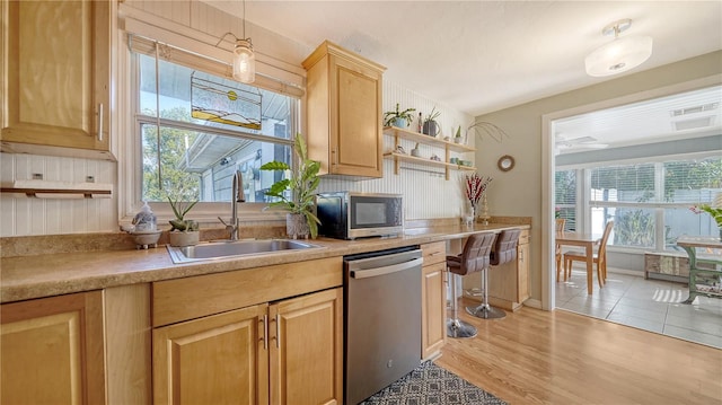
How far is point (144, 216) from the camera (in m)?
1.372
